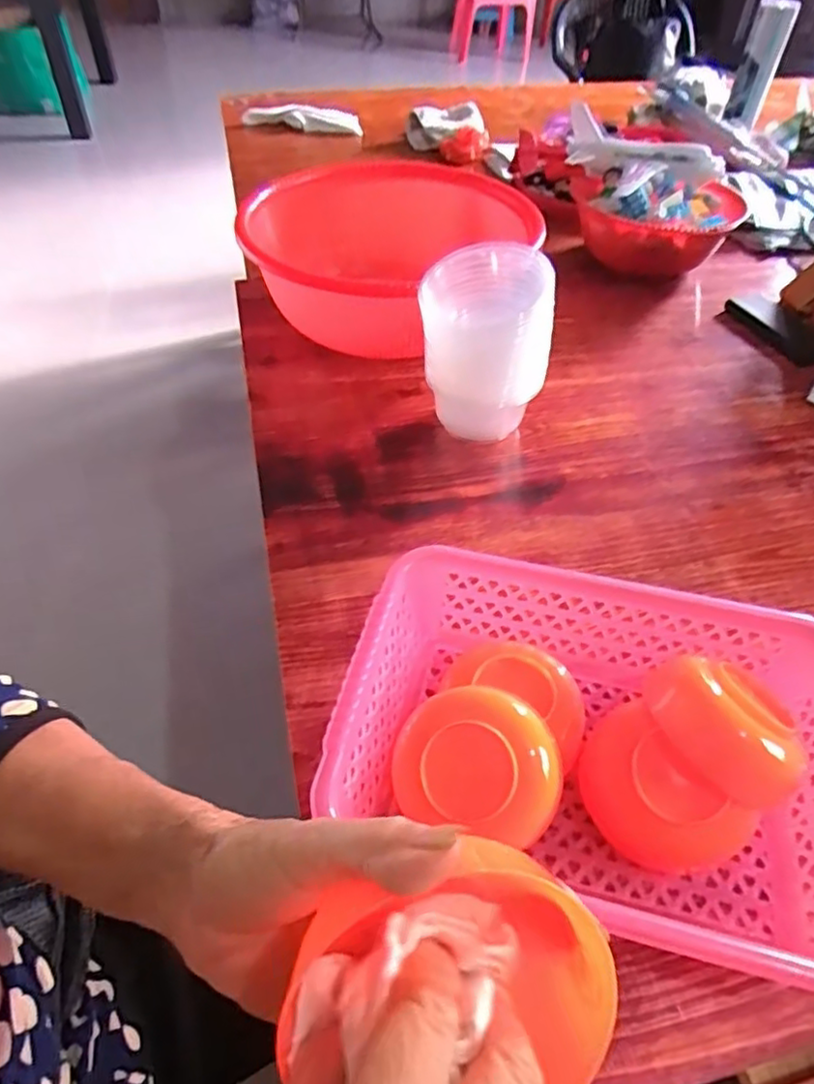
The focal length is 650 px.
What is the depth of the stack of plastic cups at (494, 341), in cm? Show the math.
Edge pixels: (486, 243), (486, 442)
Physical size: about 19.4 cm
Apparent size = 442 - 243 = 199 px
Distance = focal length * physical size / apparent size = 650 * 19.4 / 199 = 63.4 cm
